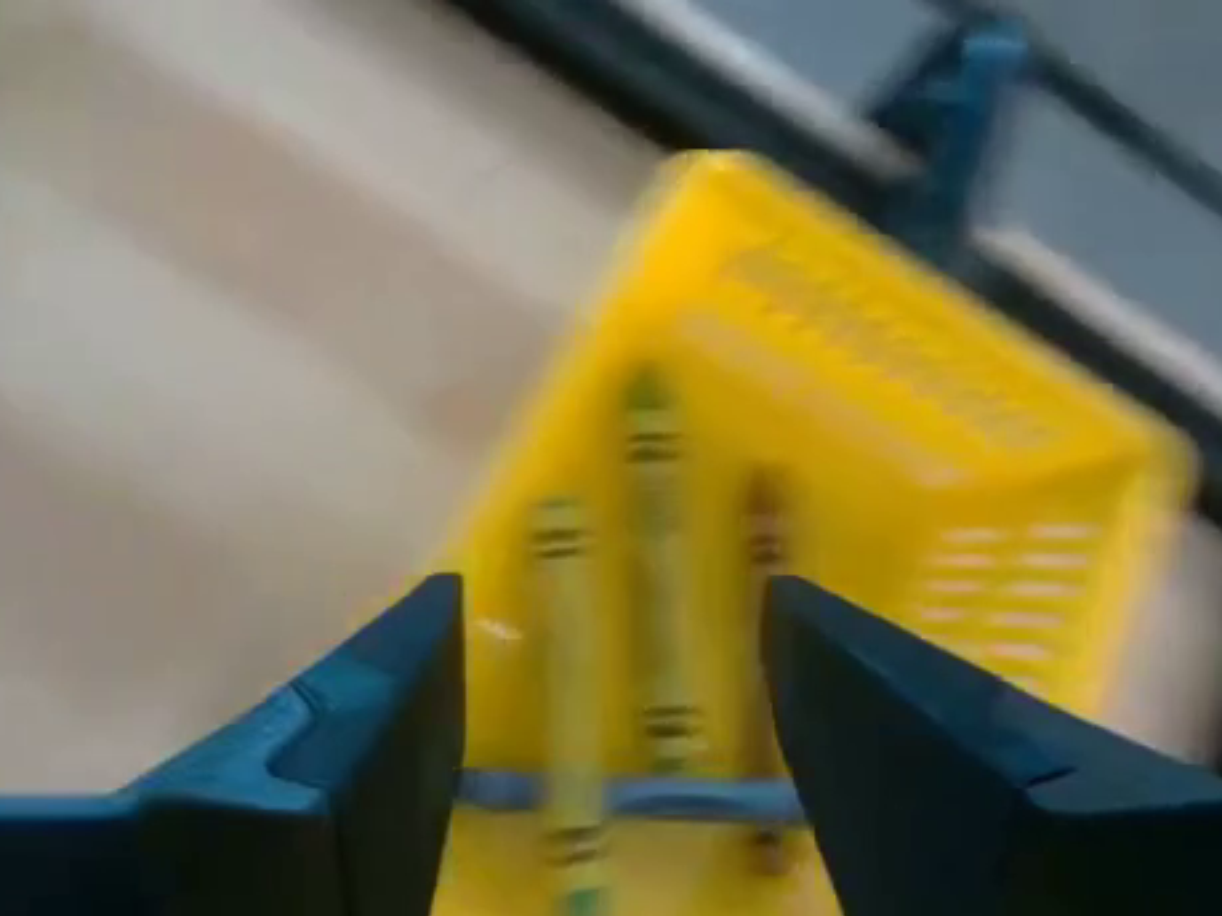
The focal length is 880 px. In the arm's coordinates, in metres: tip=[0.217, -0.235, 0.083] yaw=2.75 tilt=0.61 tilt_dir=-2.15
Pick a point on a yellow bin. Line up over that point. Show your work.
Yellow bin: at (989, 483)
Where the gripper would land: (556, 652)
Gap right in the image ≈ 0.098 m
Gap up in the image ≈ 0.038 m
Image right, in the arm's axes = (cos(yaw), sin(yaw)) = (cos(2.75), sin(2.75)) = (-0.924, 0.382)
Image up, in the arm's axes = (-sin(yaw), cos(yaw)) = (-0.382, -0.924)
Move = gap right × image right + gap up × image up = 0.098 × (-0.924, 0.382) + 0.038 × (-0.382, -0.924) = (-0.105, 0.002) m
New position = tip + move = (0.217, -0.235) + (-0.105, 0.002) = (0.112, -0.233) m
Distance to move = √((-0.105)² + 0.002²) = 0.105 m
Lined up before moving (within 0.02 m)? 0.105 ≥ 0.02, so no
